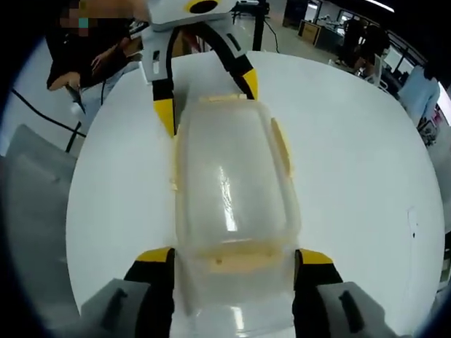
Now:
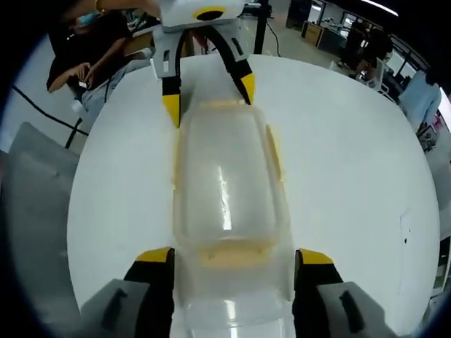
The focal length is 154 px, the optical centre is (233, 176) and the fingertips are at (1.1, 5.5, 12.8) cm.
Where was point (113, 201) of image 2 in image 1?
[109, 201]
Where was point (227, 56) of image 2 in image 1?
[224, 53]
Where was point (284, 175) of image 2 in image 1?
[293, 170]
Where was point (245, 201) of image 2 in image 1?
[250, 200]
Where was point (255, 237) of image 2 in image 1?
[262, 239]
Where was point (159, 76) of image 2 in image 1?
[149, 80]
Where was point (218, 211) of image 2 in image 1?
[221, 212]
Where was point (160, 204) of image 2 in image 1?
[159, 203]
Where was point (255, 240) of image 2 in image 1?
[262, 242]
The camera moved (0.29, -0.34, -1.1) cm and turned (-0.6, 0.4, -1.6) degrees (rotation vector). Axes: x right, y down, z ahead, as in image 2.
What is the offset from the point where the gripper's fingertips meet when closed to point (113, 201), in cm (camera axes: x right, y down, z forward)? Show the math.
In image 1: (109, 201)
Lens distortion: too large to triangulate
Estimated depth ≈ 14.2 cm
Right of the camera ≈ -14.5 cm
Down from the camera ≈ 3.0 cm
Offset = (right, down, depth) − fingertips = (-14.5, 3.0, 14.2) − (1.1, 5.5, 12.8) = (-15.6, -2.5, 1.4) cm
Would closing now pinch that exact spot? no
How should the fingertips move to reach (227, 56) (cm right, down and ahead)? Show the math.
In image 1: (224, 53)
Lens distortion: too large to triangulate
Estimated depth ≈ 14.9 cm
Right of the camera ≈ -0.7 cm
Down from the camera ≈ -15.1 cm
Offset = (right, down, depth) − fingertips = (-0.7, -15.1, 14.9) − (1.1, 5.5, 12.8) = (-1.8, -20.6, 2.1) cm
Would closing now pinch that exact spot? no
